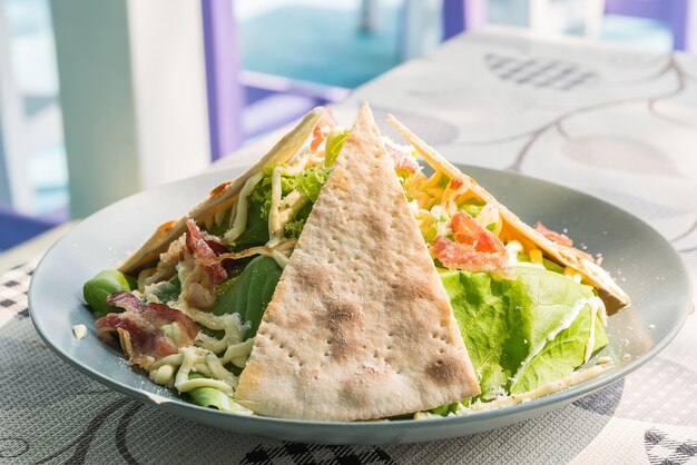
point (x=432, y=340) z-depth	54.4 cm.
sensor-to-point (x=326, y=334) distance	54.6 cm.
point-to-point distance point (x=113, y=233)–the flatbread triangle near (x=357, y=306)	17.3 cm.
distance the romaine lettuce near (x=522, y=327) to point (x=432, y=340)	4.9 cm.
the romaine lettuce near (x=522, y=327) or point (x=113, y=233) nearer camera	The romaine lettuce near (x=522, y=327).
